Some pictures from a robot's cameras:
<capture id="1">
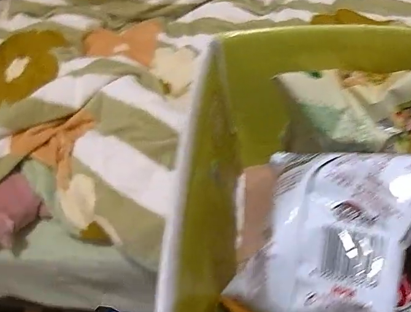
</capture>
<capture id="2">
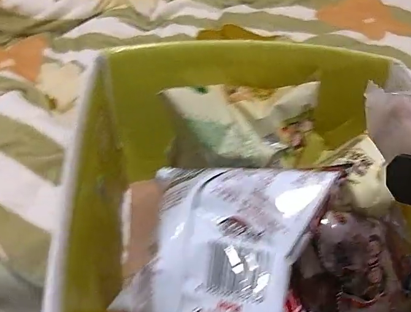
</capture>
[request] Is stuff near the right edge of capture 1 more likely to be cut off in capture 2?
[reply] No
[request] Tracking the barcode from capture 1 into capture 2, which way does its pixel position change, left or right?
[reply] Left
